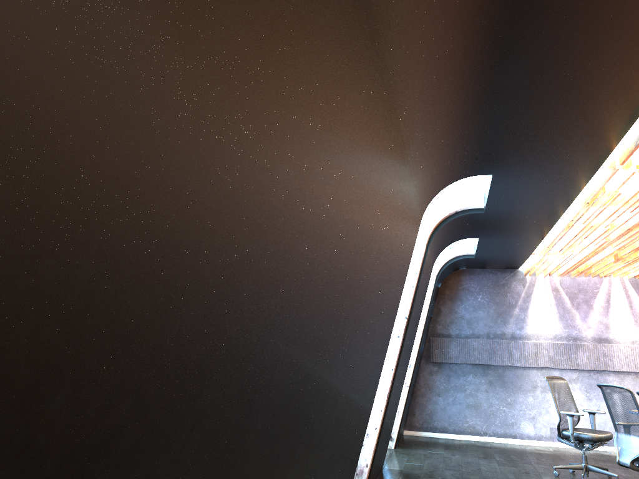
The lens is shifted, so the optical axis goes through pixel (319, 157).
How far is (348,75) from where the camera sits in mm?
1885

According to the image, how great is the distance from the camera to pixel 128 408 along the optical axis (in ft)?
3.37

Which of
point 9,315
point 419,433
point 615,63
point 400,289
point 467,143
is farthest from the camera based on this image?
point 419,433

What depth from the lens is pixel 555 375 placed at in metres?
9.90

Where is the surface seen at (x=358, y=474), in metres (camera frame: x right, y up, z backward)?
(0.40, -3.29, -5.68)

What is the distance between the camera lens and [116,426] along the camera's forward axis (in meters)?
1.00

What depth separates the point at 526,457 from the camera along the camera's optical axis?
8.43m

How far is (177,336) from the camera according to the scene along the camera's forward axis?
1.14 metres

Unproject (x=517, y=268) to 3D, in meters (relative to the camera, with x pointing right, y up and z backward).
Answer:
(3.81, -2.14, -10.53)

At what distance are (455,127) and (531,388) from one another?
26.3ft

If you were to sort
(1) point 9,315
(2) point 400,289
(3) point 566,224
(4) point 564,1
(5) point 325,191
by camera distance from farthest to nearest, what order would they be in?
(3) point 566,224
(2) point 400,289
(4) point 564,1
(5) point 325,191
(1) point 9,315

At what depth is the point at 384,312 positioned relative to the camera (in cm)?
404

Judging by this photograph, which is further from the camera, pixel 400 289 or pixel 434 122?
pixel 400 289

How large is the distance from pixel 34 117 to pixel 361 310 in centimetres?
267

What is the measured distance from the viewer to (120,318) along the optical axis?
0.94 m

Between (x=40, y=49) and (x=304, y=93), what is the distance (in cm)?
91

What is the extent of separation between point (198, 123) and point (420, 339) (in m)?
8.81

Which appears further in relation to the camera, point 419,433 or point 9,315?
point 419,433

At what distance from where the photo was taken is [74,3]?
697mm

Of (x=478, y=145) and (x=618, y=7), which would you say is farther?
(x=478, y=145)

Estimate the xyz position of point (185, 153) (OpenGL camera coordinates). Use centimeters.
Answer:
(-25, 1, -102)

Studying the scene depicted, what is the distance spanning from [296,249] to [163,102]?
0.94m

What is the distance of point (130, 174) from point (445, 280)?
34.9ft
